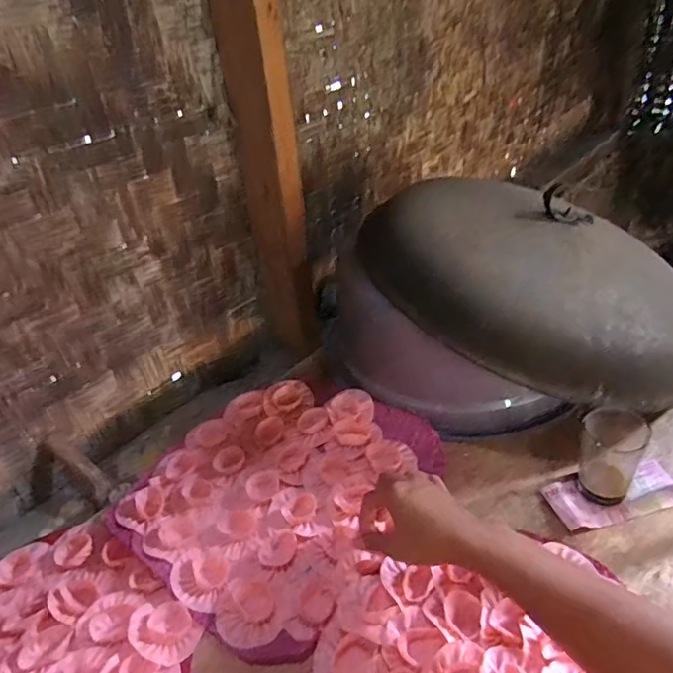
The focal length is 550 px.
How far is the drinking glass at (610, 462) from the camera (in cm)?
60.4
